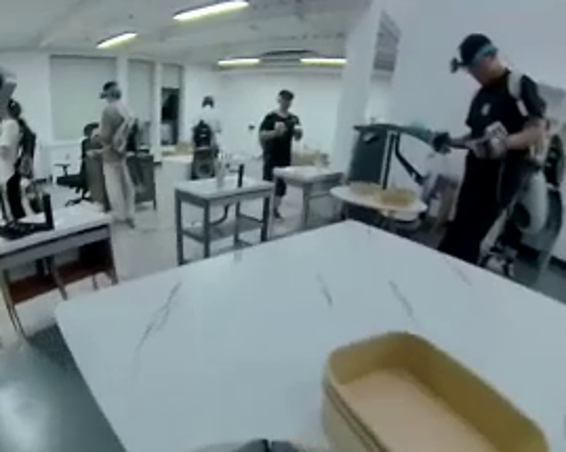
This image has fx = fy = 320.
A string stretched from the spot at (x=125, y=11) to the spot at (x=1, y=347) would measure 14.5 feet.
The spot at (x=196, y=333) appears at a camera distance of 1.1 feet.
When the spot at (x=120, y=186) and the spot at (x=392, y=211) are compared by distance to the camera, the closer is the spot at (x=392, y=211).
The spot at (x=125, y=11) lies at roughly 12.4 feet from the camera.
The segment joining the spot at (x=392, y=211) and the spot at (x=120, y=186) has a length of 9.9 feet.
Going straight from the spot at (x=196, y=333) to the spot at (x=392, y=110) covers 13.1 feet.
